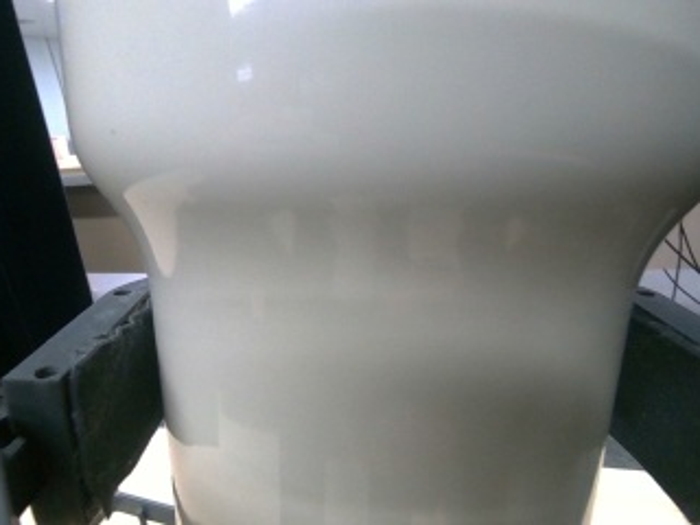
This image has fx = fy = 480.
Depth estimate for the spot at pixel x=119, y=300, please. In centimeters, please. I'd say 8.1 cm.
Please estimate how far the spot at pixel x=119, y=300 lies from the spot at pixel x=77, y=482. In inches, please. Straight line: 1.2 in.
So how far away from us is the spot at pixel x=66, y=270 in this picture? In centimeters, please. Roughly 128.3 cm.
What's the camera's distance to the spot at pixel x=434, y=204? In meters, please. I'd estimate 0.049 m.
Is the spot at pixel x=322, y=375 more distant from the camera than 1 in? Yes.
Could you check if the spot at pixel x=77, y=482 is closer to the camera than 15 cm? Yes.
